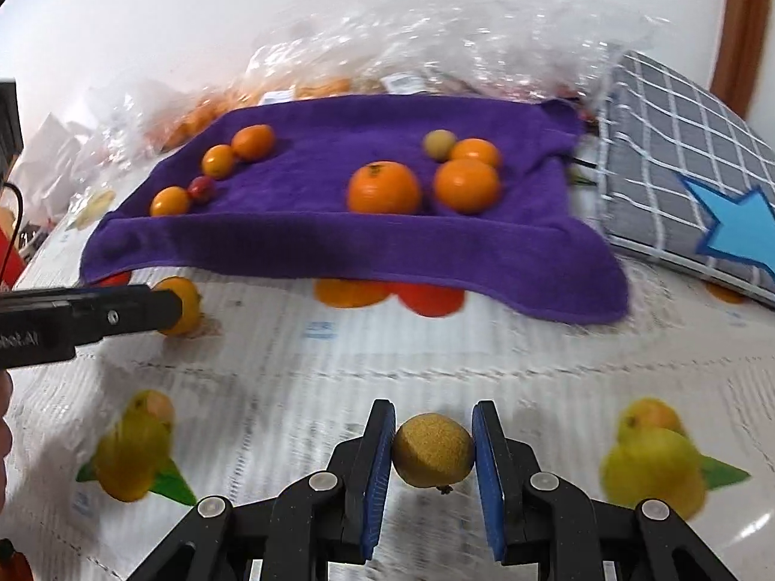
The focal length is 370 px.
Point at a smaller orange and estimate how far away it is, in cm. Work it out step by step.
Position in the image: (464, 183)
Opposite edges: (433, 186), (500, 186)
Span in the image = 500 − 433 = 67 px
True span ≈ 4.2 cm
Distance from the camera = focal length × true span / span in the image = 370 × 4.2 / 67 = 23.2 cm
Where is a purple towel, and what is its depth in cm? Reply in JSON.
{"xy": [277, 218], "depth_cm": 18.0}
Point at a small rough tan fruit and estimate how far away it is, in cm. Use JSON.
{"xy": [431, 446], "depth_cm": 10.0}
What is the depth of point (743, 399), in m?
0.143
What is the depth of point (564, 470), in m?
0.132
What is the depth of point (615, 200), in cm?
21.2
